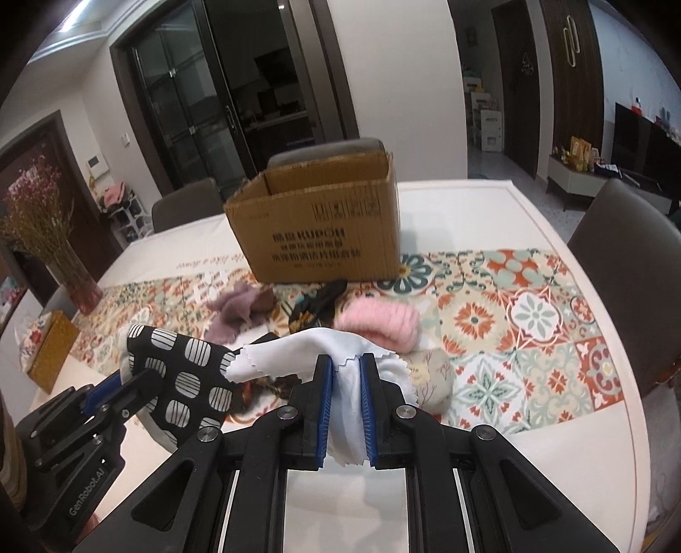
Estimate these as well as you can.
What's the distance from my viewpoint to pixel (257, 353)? ~0.136 m
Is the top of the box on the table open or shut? Open
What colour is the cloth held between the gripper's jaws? The cloth in the gripper's jaws is white.
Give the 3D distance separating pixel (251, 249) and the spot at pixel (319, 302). ~0.135 m
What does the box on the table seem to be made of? It seems to be made of cardboard.
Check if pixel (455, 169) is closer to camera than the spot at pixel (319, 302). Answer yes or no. no
